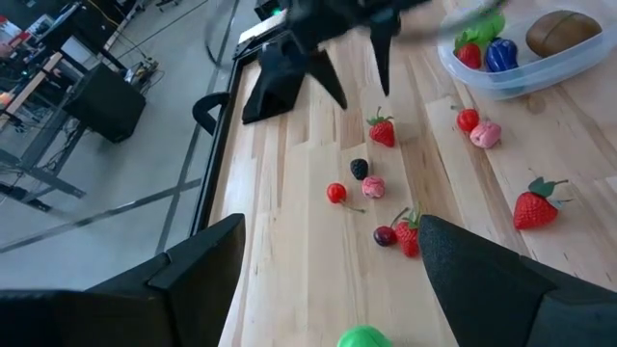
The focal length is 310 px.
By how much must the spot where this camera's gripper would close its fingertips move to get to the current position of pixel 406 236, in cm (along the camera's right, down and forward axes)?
(8.6, 4.2, 20.5)

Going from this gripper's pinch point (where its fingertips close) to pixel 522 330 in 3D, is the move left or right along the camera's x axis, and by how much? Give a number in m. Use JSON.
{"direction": "right", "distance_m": 0.033}

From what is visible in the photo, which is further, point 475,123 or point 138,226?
point 138,226

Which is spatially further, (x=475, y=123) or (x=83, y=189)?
(x=83, y=189)

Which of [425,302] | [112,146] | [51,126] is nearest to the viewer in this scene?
[425,302]

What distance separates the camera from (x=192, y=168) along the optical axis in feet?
7.642

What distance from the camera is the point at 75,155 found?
12.174 ft

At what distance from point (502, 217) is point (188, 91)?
332.0 cm

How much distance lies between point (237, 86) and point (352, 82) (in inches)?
12.15

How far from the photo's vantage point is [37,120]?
9.901 ft

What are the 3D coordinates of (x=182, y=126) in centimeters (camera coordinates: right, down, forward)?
(-114.4, -44.3, 277.8)

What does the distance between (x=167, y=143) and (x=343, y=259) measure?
9.024ft

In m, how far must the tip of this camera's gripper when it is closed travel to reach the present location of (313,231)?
0.292

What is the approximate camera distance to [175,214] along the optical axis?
210.0 cm

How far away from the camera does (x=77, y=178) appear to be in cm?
329.6

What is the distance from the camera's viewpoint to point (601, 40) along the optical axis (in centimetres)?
28.8

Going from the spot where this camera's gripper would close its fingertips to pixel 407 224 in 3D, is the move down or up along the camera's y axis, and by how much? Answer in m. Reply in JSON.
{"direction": "down", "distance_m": 0.030}

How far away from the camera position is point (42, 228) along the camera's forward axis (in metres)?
3.023

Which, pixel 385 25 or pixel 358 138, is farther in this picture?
pixel 358 138

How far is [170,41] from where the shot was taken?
14.502 feet

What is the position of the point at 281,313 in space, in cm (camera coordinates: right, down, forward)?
(-3.3, 15.8, 35.7)

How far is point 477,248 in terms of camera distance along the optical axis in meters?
0.079

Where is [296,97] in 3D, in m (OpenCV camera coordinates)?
(-0.027, -0.145, 0.578)

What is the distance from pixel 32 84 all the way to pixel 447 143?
3.721 metres

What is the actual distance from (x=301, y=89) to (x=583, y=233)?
460mm

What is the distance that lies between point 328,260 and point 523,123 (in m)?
0.265

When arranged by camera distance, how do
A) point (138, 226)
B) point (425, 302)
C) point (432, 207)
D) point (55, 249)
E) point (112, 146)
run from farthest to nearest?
point (112, 146) → point (55, 249) → point (138, 226) → point (432, 207) → point (425, 302)
